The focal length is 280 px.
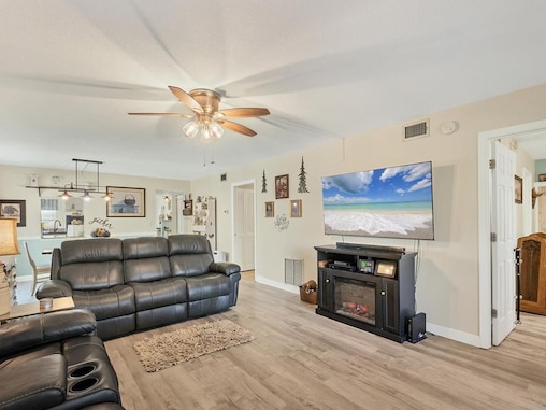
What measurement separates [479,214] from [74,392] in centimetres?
346

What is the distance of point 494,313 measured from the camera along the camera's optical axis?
9.41 ft

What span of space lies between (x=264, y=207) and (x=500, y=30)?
14.0ft

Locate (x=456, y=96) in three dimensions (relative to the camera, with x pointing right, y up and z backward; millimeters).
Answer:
(1762, 1042, -2777)

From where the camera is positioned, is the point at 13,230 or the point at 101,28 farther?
the point at 13,230

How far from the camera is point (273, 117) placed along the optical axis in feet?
10.9

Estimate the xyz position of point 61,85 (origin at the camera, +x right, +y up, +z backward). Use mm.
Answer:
(-1812, 1020, -2445)

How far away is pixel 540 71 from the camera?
2.34m

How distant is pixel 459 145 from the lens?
9.95 ft

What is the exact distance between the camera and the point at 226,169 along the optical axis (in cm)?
672

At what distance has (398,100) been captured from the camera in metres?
2.85

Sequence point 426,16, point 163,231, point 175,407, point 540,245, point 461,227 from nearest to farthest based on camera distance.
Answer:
point 426,16 → point 175,407 → point 461,227 → point 540,245 → point 163,231

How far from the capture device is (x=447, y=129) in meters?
3.10

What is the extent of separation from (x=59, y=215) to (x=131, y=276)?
4.52 m

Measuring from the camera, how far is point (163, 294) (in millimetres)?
3444

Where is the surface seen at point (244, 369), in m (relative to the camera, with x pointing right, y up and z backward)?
(-0.25, -1.45, -2.47)

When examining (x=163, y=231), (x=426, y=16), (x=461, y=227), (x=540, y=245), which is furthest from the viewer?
(x=163, y=231)

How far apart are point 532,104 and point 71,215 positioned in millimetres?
8490

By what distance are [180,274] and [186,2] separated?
335 centimetres

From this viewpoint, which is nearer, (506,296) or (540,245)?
(506,296)

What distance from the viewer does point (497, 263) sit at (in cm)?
292

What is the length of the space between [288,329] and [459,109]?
10.1 ft

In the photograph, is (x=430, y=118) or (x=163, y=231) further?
(x=163, y=231)
